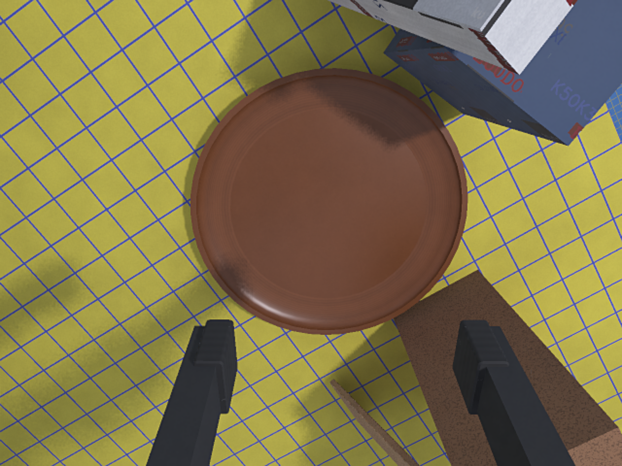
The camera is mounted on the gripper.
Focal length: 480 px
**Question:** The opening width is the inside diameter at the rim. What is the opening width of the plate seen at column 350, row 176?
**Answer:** 0.170 meters

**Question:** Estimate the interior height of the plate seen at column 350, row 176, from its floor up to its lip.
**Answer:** 0.009 meters

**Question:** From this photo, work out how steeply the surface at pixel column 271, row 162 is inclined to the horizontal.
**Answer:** 0°

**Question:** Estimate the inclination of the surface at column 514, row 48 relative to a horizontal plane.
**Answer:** 25°

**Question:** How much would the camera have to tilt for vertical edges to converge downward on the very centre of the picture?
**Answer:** 20°

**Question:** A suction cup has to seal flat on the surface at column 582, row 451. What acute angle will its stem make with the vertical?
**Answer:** 0°

